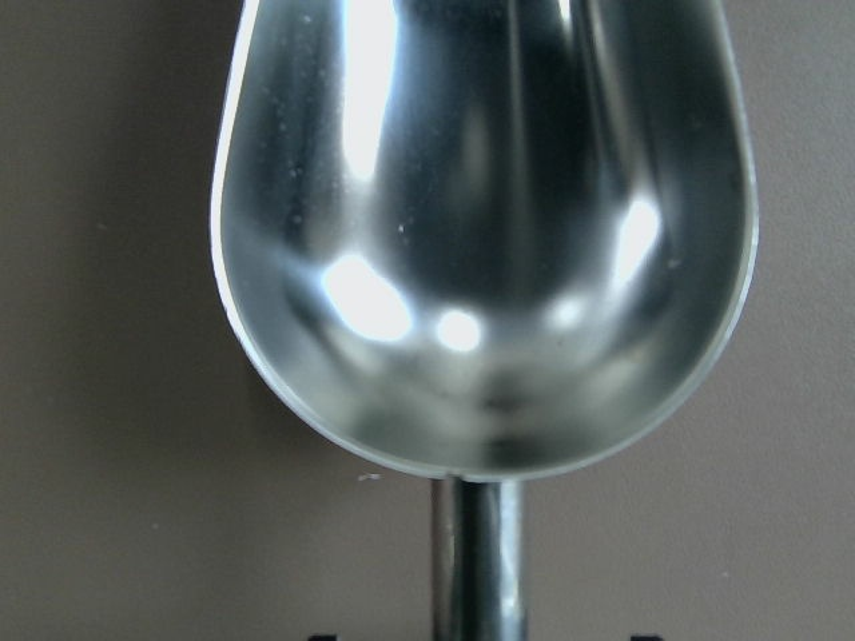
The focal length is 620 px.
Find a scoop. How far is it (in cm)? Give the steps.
Pixel: (485, 203)
Opposite edges: (230, 320), (735, 320)
Apparent size = 735 - 230 = 505 px
Actual size ≈ 10.2 cm
Depth = focal length · actual size / apparent size = 620 · 10.2 / 505 = 12.5 cm
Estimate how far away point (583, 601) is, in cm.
16.5
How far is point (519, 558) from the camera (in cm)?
12.7
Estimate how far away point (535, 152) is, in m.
0.137
